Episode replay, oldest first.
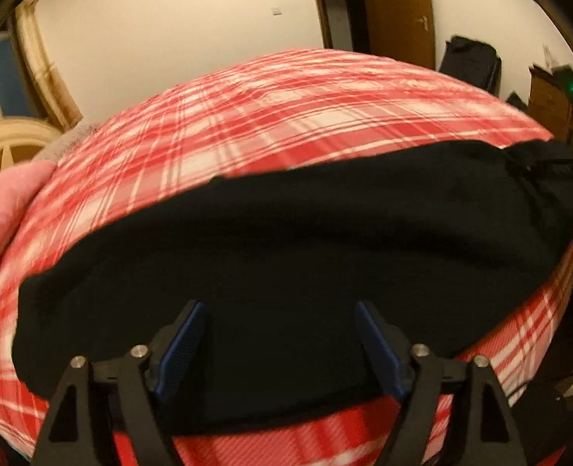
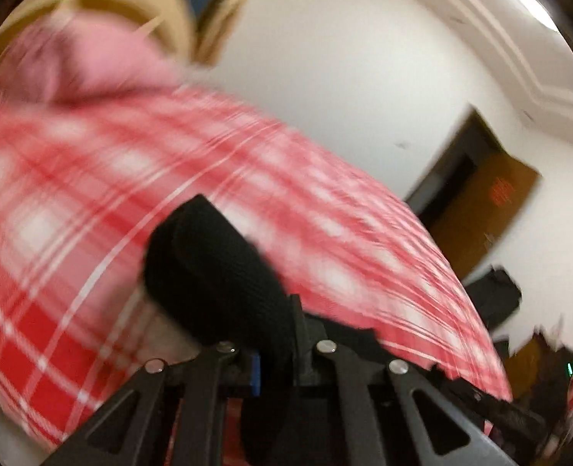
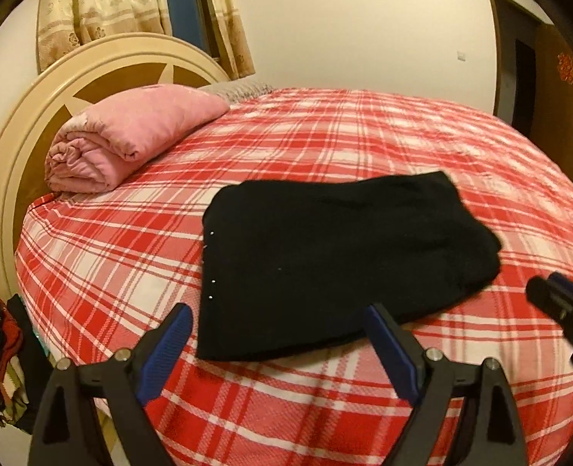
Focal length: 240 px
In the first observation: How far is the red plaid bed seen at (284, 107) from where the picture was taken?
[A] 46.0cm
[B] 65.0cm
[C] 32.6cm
C
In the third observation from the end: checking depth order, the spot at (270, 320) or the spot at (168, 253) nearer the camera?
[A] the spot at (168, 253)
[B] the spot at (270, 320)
B
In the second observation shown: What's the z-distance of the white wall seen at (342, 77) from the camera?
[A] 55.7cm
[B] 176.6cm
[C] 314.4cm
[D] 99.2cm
B
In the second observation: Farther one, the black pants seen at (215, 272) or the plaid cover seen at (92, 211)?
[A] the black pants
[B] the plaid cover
B
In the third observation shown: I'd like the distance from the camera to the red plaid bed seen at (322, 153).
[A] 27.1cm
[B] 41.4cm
B
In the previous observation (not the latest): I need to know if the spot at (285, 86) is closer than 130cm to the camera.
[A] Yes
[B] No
B
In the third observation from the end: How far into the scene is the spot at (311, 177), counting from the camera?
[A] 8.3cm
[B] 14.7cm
B
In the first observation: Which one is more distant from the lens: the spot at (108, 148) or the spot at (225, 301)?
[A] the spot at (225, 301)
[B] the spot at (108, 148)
B
